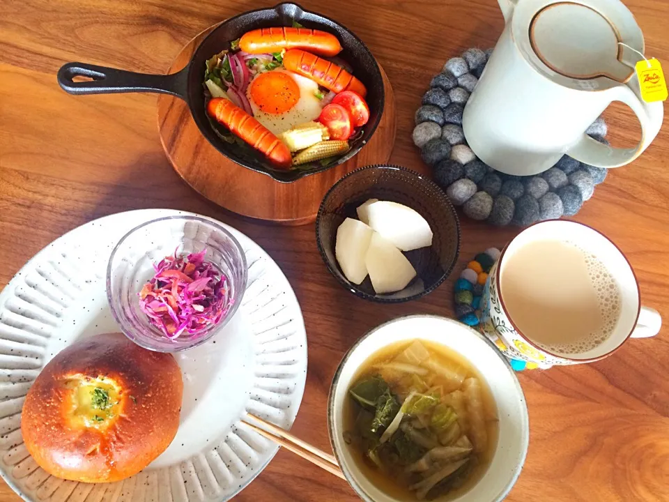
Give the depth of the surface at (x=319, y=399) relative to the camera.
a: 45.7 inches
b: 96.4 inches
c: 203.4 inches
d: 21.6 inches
d
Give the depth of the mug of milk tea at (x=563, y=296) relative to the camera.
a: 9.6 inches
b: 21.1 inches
b
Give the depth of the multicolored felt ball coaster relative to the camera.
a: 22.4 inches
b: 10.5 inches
a
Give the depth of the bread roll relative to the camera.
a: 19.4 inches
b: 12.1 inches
a
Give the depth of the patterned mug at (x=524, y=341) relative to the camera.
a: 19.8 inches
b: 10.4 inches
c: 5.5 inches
a
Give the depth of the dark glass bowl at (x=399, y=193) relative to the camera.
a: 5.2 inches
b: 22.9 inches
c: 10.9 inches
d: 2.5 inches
b
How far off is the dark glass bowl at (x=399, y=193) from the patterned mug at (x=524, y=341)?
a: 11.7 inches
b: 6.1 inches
b
